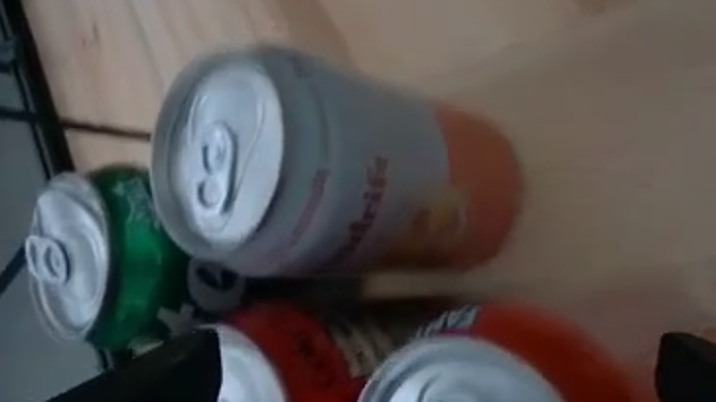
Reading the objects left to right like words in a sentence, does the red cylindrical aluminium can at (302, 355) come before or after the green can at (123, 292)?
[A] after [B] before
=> A
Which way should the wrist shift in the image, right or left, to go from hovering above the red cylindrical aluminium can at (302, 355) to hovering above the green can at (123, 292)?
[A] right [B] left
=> B
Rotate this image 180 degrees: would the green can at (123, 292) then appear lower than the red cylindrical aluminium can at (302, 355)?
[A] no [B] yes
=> B
